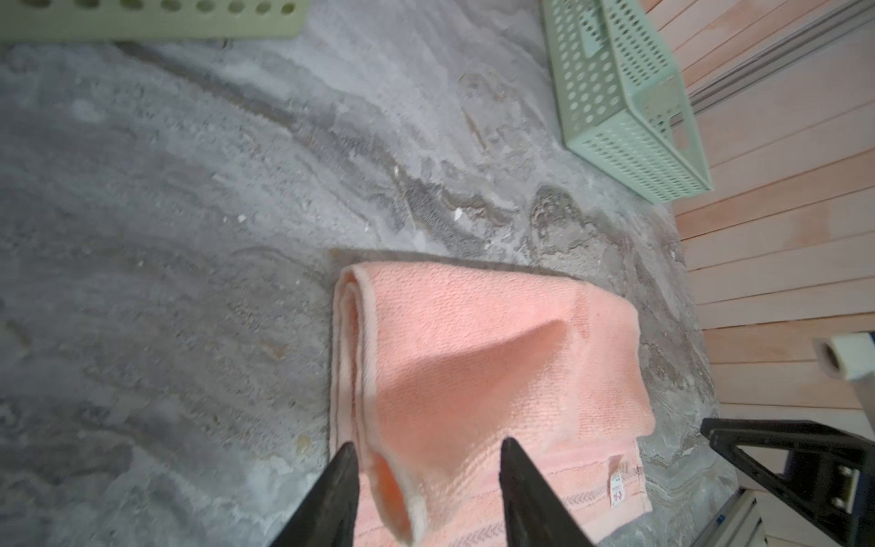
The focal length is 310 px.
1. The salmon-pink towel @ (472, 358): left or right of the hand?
right
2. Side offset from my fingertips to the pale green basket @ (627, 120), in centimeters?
right by 23.6 cm
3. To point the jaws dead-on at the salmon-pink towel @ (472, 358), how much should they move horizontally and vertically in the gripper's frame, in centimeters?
right by 3.1 cm, down by 4.8 cm
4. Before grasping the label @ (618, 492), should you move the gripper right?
yes
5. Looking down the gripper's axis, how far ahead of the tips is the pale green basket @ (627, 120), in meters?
roughly 0.332 m
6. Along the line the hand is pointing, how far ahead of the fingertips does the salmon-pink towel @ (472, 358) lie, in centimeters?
roughly 10.1 cm
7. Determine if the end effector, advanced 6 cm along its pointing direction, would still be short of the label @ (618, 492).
yes
